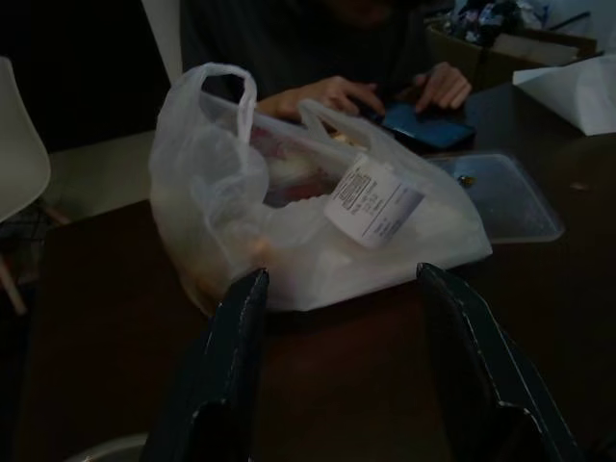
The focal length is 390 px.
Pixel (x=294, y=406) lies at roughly 26 cm from the camera.
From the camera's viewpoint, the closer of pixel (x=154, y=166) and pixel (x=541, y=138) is pixel (x=154, y=166).
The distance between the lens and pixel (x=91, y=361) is 31 cm.
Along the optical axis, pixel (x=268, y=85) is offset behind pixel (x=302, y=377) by 35 cm.
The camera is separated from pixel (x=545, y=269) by 33 cm.
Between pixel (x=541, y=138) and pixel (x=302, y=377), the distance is 43 cm.
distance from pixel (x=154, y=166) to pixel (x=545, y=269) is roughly 33 cm
